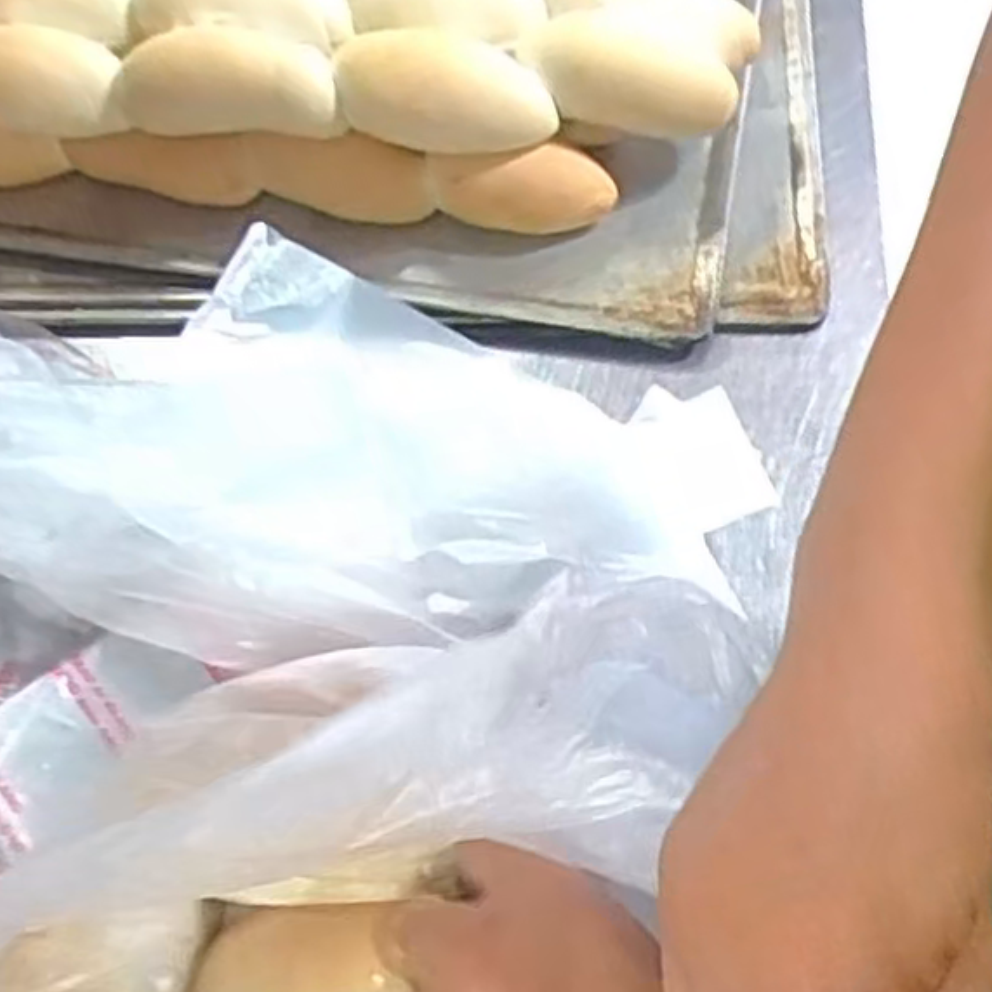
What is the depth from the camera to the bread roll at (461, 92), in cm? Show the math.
Edge pixels: (336, 85), (553, 101)
Actual size across the line of sight ≈ 8.9 cm
Size in the image = √((553 - 336)² + (101 - 85)²) = 218 px
Focal length ≈ 1180 px
Distance = focal length · actual size / size in the image = 1180 · 8.9 / 218 = 48.2 cm
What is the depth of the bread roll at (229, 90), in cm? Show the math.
Edge pixels: (111, 84), (335, 86)
Actual size across the line of sight ≈ 9.2 cm
Size in the image = √((335 - 111)² + (86 - 84)²) = 224 px
Distance = focal length · actual size / size in the image = 1180 · 9.2 / 224 = 48.5 cm
